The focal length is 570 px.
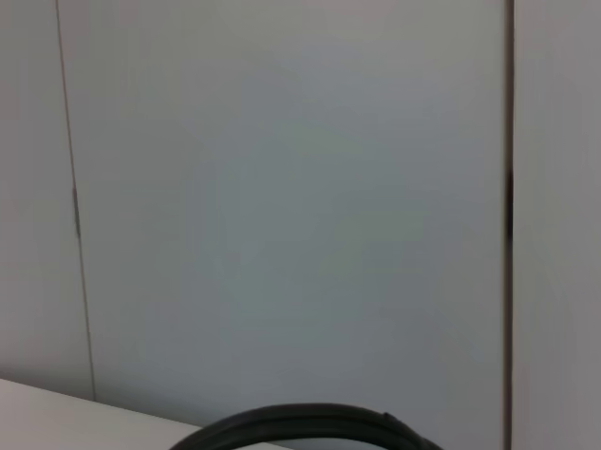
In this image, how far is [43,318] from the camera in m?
0.583

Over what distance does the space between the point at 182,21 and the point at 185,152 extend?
10.0cm

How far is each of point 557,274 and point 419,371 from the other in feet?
0.385

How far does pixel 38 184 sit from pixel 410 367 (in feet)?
1.259

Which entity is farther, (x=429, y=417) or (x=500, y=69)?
(x=429, y=417)

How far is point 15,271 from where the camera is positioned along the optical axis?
58.9 cm

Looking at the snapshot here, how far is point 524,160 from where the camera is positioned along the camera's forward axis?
1.152 ft

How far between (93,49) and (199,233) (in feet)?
0.596

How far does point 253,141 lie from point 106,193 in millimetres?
161

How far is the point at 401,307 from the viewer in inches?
15.95

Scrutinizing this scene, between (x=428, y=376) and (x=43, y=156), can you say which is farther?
(x=43, y=156)

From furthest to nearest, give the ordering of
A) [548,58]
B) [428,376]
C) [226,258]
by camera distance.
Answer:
[226,258], [428,376], [548,58]

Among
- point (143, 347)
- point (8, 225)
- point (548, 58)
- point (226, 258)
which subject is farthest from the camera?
point (8, 225)

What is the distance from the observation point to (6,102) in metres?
0.554

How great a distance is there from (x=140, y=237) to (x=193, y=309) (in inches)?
3.12

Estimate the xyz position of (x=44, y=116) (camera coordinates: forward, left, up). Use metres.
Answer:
(0.534, 0.234, 0.099)

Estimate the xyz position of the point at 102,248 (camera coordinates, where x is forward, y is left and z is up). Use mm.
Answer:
(532, 181, -21)

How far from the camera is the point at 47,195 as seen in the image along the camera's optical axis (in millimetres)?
550

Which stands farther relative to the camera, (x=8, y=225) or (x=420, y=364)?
(x=8, y=225)

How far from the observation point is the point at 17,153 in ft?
1.833

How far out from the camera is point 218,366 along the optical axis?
49.2 centimetres

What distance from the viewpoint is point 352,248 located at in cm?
41.5

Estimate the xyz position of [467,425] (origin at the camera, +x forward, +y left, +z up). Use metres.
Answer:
(0.399, -0.116, -0.139)
